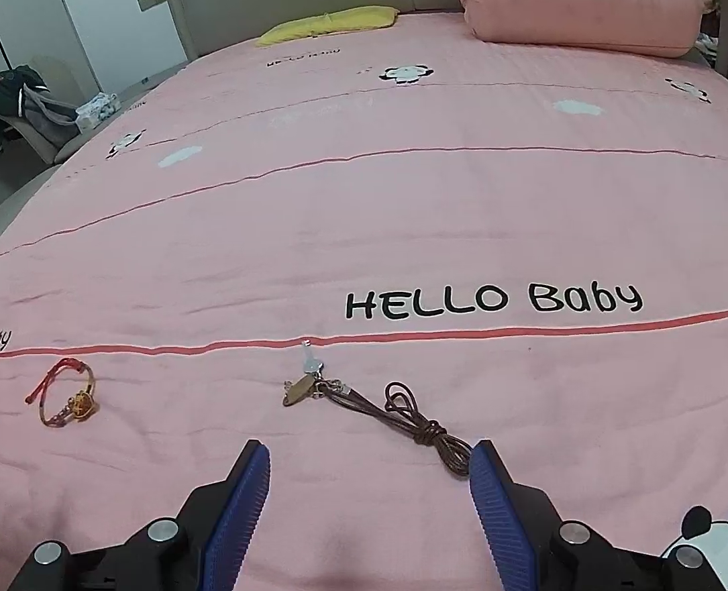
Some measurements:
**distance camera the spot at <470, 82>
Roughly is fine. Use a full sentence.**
The spot at <470, 82> sits 0.58 m from the camera.

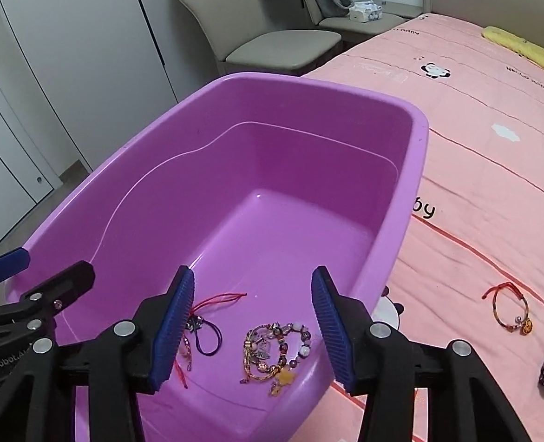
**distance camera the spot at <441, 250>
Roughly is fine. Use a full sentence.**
The spot at <441, 250> sits 0.33 m from the camera.

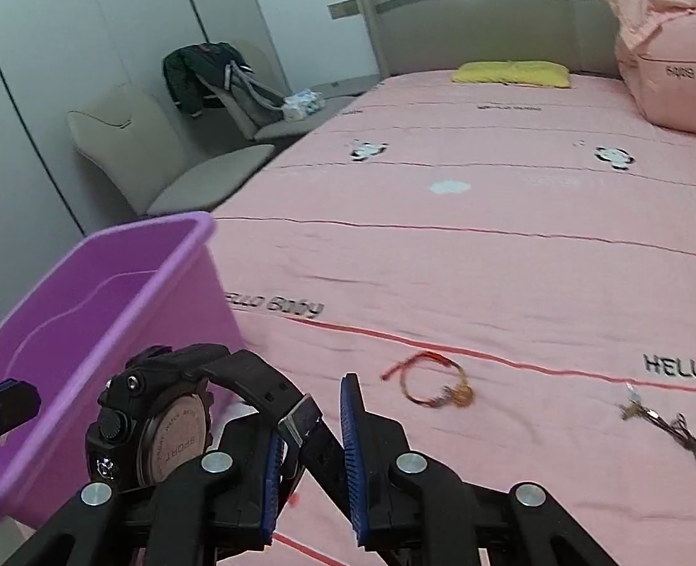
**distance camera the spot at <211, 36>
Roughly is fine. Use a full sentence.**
The spot at <211, 36> sits 1.59 m from the camera.

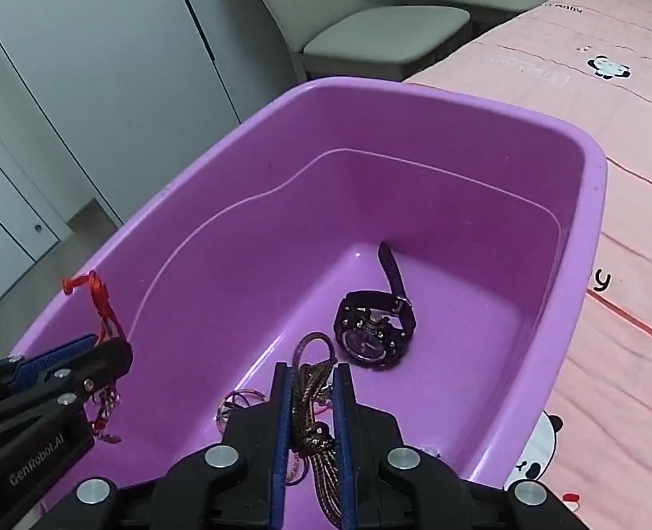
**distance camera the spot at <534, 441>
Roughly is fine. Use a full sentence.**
The spot at <534, 441> sits 0.27 m from the camera.

